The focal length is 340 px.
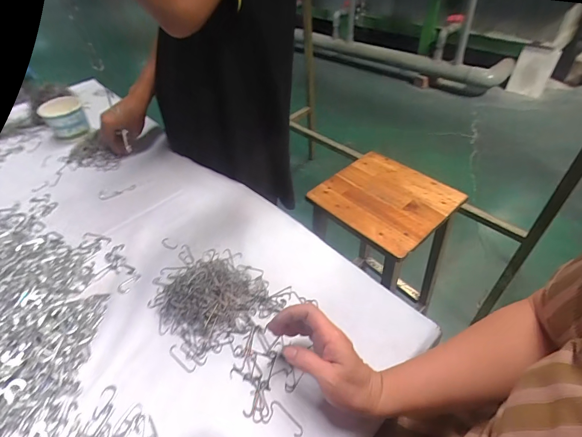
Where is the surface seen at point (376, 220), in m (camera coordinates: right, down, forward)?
(0.202, 0.005, 0.800)

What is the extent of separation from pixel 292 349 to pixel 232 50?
411 millimetres

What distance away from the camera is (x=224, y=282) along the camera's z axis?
47.4 cm

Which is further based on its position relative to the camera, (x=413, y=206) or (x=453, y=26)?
(x=453, y=26)

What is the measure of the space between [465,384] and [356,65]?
2.684 metres

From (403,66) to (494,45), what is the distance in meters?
0.565

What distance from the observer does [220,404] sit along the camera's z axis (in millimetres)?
383

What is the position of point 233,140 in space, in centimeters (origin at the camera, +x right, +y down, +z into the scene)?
(-10.3, -14.2, 61.1)

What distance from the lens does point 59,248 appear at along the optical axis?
1.855 feet

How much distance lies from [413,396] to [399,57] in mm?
2536

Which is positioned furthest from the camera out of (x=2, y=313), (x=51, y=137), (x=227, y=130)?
(x=51, y=137)

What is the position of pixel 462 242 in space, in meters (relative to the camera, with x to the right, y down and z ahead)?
(0.740, 0.102, 1.457)

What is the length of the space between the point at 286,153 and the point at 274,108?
0.322 ft

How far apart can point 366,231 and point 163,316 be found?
0.470 meters

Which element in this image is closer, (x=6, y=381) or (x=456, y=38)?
(x=6, y=381)

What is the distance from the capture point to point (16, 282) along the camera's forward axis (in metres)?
0.506

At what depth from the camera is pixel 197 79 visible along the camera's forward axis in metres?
0.512

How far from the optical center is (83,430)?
37.2 centimetres

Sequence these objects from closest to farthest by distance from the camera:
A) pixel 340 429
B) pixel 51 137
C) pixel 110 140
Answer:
pixel 340 429 → pixel 110 140 → pixel 51 137

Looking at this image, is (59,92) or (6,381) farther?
(59,92)

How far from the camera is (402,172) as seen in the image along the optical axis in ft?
2.979

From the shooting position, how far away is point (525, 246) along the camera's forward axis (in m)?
0.892

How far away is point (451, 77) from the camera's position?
240.8cm
